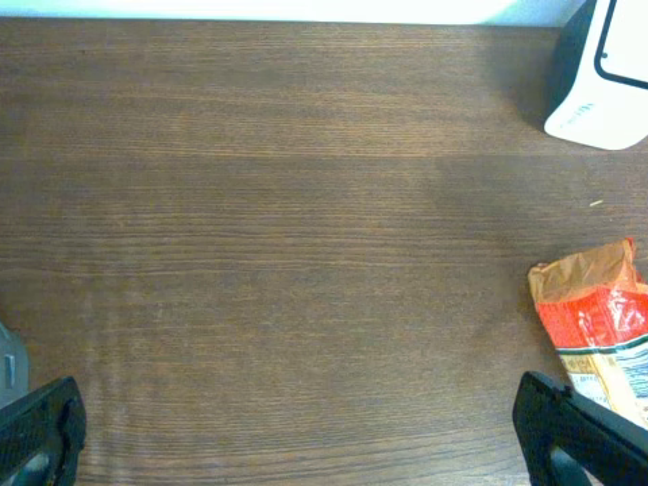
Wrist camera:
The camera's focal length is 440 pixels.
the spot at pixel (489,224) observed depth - 0.41 metres
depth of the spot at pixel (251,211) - 0.38 metres
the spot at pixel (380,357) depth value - 0.36 metres
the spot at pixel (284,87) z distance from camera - 0.42 metres
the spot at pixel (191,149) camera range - 0.39 metres
